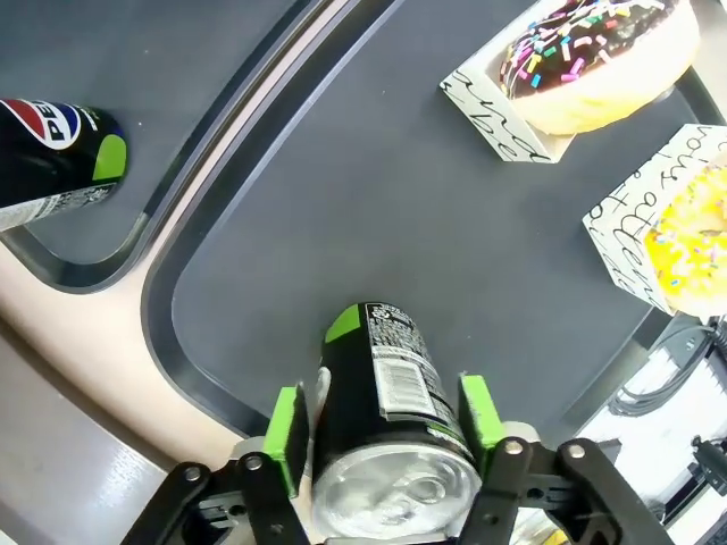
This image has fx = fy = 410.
Query: If I'm looking through this camera, how far away is the Pepsi can located at (57, 159)?
Result: Its depth is about 4.7 inches.
Query: dist the Pepsi can located at (57, 159) to the point at (545, 53)?
Result: About 7.3 inches, straight-line.
Query: What's the camera's distance to the point at (610, 109)?
Result: The camera is 4.4 inches from the point at (610, 109).
Query: Tell me how far into the scene the point at (456, 499) sits, measured from the camera.
Result: It's roughly 4.1 inches from the lens.
Query: Under 20 inches from the camera, the point at (233, 345)? (Y/N)
Result: Y
Query: dist the point at (456, 499) to the point at (255, 457)?
Result: About 2.2 inches.
